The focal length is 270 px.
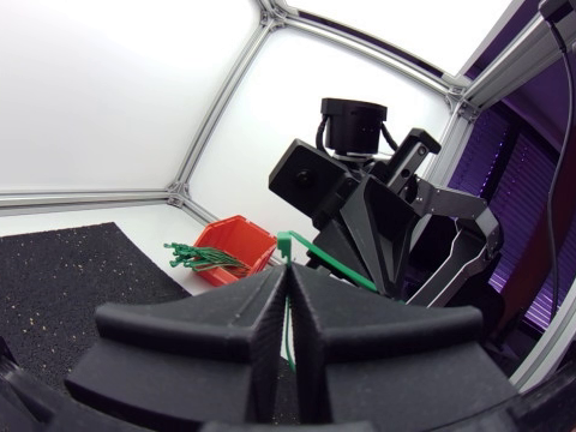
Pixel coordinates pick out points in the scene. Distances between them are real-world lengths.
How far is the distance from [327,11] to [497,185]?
7.456 feet

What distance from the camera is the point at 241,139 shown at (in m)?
0.866

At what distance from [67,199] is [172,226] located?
1.077 ft

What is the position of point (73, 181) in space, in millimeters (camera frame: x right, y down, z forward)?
(-528, -73, 515)

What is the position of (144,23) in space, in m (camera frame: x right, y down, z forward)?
(-0.327, -0.427, 0.435)

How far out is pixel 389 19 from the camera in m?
0.533

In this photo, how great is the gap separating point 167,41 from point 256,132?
16.21 inches

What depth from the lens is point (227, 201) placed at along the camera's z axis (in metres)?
0.899

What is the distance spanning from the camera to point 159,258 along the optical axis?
0.572 meters

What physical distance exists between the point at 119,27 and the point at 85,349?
1.962 feet

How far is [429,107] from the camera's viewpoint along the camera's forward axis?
71.0 centimetres

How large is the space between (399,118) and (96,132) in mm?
835

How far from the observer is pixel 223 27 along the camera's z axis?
2.169ft

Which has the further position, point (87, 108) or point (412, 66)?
point (412, 66)

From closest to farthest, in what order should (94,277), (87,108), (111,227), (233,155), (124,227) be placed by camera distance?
(94,277) → (87,108) → (111,227) → (124,227) → (233,155)

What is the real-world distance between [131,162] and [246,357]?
795 millimetres

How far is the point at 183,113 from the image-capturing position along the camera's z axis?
2.497 ft

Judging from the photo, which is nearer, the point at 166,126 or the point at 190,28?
the point at 190,28

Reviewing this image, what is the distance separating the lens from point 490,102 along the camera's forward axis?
0.542 meters

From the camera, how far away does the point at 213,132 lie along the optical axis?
89.0cm

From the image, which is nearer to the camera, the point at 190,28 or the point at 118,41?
the point at 118,41

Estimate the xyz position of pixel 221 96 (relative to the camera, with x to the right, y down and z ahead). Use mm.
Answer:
(-227, -402, 840)

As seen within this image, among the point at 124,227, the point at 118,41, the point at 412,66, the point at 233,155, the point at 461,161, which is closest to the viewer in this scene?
the point at 118,41
